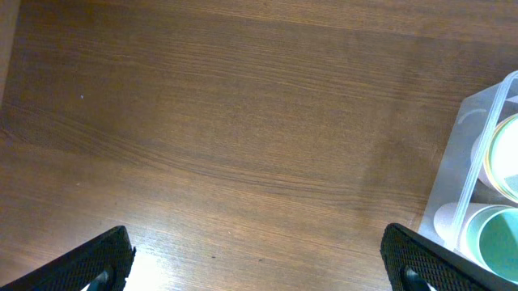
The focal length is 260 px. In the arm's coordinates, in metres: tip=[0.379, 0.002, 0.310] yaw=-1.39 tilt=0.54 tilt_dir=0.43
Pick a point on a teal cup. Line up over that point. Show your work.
Teal cup: pixel (491, 230)
Where the gripper would land: (288, 181)
Error right in the image ≈ 0.234 m
Error up in the image ≈ -0.046 m
Image right, in the arm's axes = (cos(yaw), sin(yaw)) = (cos(-1.39), sin(-1.39)) = (0.180, -0.984)
Image up, in the arm's axes = (-sin(yaw), cos(yaw)) = (0.984, 0.180)
Move = error right · image right + error up · image up = 0.234 · (0.180, -0.984) + (-0.046) · (0.984, 0.180) = (-0.003, -0.239) m
Goal = tip + move = (0.379, 0.002) + (-0.003, -0.239) = (0.376, -0.237) m
Length of the move = √((-0.003)² + (-0.239)²) = 0.239 m
Lined up already (within 0.02 m)? 0.239 ≥ 0.02, so no
